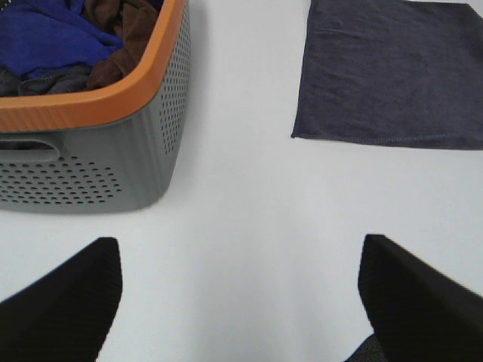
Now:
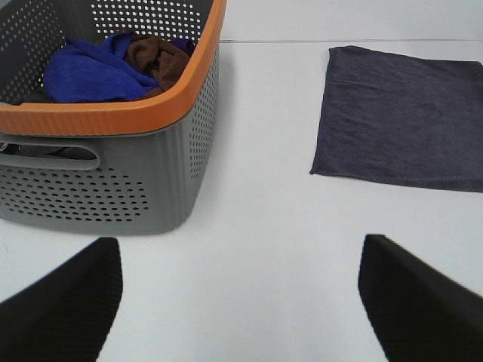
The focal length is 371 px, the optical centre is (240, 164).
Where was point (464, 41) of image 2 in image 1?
out of view
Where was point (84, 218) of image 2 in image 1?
[53, 201]
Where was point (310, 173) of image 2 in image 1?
[291, 136]
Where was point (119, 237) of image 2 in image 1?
[94, 217]
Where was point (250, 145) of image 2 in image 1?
[228, 107]
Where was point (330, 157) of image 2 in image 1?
[312, 119]
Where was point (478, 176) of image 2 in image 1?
[461, 132]
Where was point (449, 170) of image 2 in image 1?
[432, 128]
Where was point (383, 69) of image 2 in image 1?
[367, 14]
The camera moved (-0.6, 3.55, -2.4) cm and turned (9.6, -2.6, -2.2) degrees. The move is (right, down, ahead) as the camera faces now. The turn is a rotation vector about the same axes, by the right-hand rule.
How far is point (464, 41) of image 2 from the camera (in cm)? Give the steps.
Match in image 1: out of view, so can't triangulate
Depth by eye ≈ 74.1 cm
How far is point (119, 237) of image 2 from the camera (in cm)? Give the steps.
Match in image 1: (94, 217)
Lens distortion: small
Without the rotation = (94, 217) rotated by (-9.6, 2.6, 2.2) degrees = (105, 276)
Disparity in y = 276 - 237 = 39 px
Pixels from centre = 276 - 164 = 112 px
Depth = (focal length · move down - pixels from centre · move ahead) / disparity = (371 · 3.55 - 112 · (-2.4)) / 39 = (1317.05 - (-268.8)) / 39 = 1585.85 / 39 = 40.7 cm
